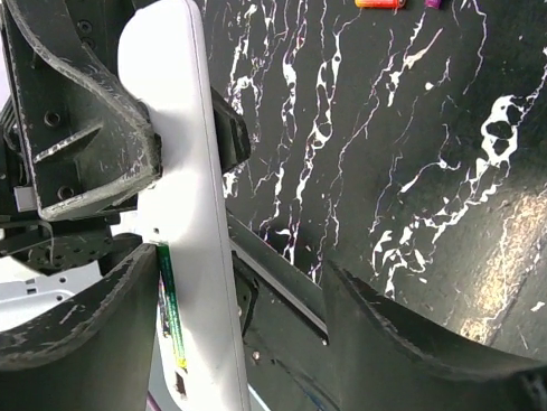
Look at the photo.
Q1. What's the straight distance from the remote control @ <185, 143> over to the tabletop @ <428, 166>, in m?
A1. 0.240 metres.

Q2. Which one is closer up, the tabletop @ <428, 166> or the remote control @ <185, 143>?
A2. The remote control.

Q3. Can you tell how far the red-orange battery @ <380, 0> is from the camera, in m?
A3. 0.342 metres.

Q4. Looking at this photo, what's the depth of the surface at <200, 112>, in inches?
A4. 5.0 inches.

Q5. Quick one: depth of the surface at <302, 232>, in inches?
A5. 16.9 inches.

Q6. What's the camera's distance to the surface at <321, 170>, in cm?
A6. 40.9 centimetres.

